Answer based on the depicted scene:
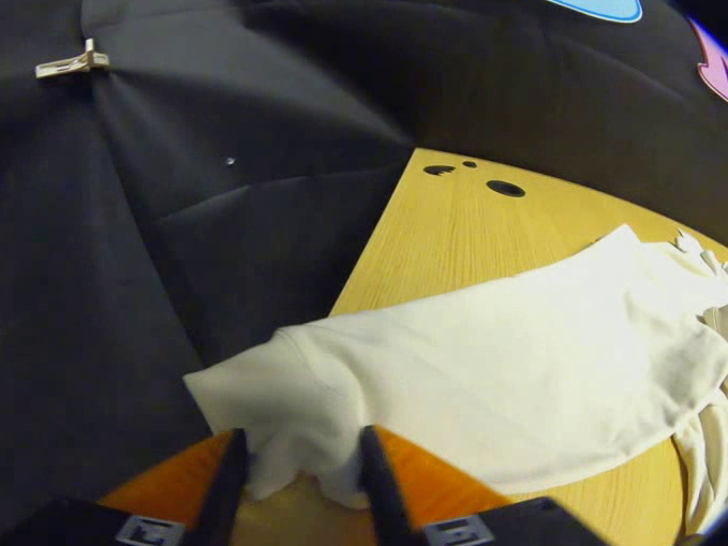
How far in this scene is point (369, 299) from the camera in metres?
0.227

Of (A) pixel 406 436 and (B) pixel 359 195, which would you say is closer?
(A) pixel 406 436

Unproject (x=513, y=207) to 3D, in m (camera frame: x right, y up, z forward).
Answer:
(0.179, 0.089, 0.376)

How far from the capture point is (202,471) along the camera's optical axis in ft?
0.277

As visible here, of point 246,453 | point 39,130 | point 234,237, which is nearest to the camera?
point 246,453

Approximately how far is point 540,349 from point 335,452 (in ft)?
0.464

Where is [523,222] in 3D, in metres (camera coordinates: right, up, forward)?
(0.176, 0.063, 0.345)

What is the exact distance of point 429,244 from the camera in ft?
0.952

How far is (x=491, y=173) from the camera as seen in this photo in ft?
1.532

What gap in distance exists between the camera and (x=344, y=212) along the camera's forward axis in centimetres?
52.2

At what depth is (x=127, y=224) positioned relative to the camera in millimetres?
365

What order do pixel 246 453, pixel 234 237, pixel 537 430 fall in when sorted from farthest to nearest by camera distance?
pixel 234 237 → pixel 537 430 → pixel 246 453

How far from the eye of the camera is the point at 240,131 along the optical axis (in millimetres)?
414

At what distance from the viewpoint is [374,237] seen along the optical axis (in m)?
0.297

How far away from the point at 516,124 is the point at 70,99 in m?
0.601

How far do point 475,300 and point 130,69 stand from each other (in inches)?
19.01

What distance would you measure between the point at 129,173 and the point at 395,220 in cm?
34.2

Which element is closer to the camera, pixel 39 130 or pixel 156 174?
pixel 39 130

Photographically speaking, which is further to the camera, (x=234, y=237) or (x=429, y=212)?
(x=234, y=237)

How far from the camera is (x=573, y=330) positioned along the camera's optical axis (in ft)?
0.666

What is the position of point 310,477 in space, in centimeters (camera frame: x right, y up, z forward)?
(-1.9, -10.0, 12.2)

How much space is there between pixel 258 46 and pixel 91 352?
520 millimetres

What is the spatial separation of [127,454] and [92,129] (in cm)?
52.3
